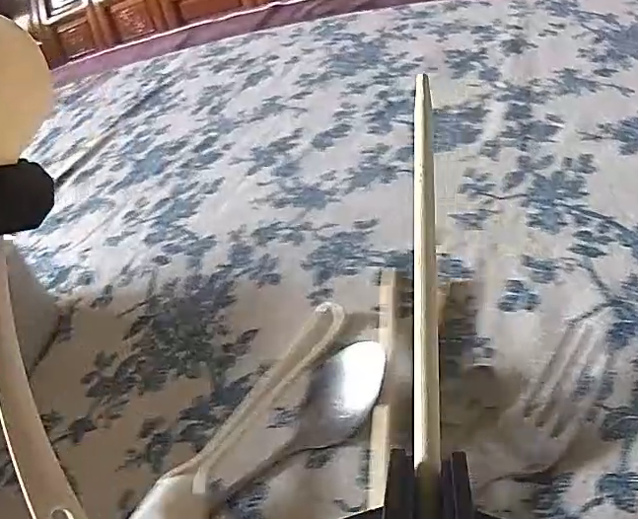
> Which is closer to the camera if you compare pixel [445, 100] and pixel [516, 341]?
Pixel [516, 341]
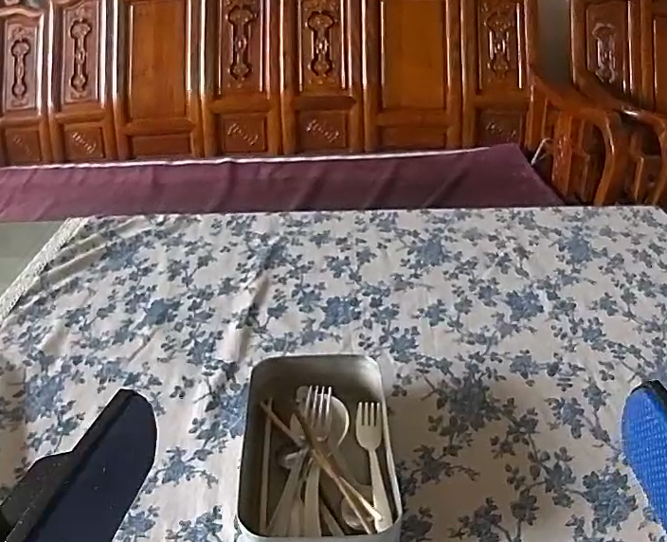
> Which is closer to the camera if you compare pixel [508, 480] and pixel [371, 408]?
Pixel [508, 480]
